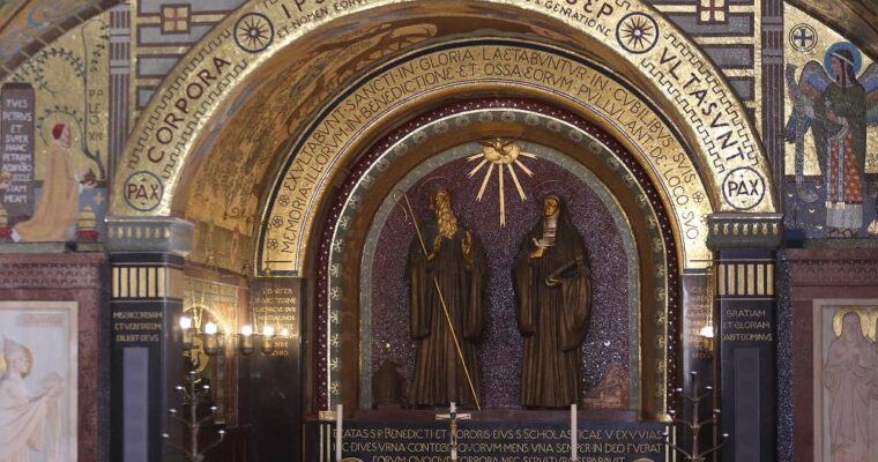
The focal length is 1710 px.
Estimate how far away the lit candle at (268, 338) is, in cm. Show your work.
Edges: (268, 325), (267, 354)
True size ≈ 31.6 cm
Size in the image = √((268 - 267)² + (354 - 325)²) = 29 px
Distance = focal length × true size / size in the image = 1710 × 31.6 / 29 = 1863.3 cm
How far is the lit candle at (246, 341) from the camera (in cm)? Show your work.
Edges: (247, 324), (246, 354)
True size ≈ 32.5 cm
Size in the image = √((247 - 246)² + (354 - 324)²) = 30 px
Distance = focal length × true size / size in the image = 1710 × 32.5 / 30 = 1852.5 cm
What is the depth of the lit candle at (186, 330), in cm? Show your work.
Edges: (185, 315), (186, 350)
True size ≈ 35.0 cm
Size in the image = √((186 - 185)² + (350 - 315)²) = 35 px
Distance = focal length × true size / size in the image = 1710 × 35.0 / 35 = 1710.0 cm
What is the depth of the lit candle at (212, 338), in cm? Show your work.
Edges: (211, 321), (211, 355)
True size ≈ 34.8 cm
Size in the image = 355 - 321 = 34 px
Distance = focal length × true size / size in the image = 1710 × 34.8 / 34 = 1750.2 cm
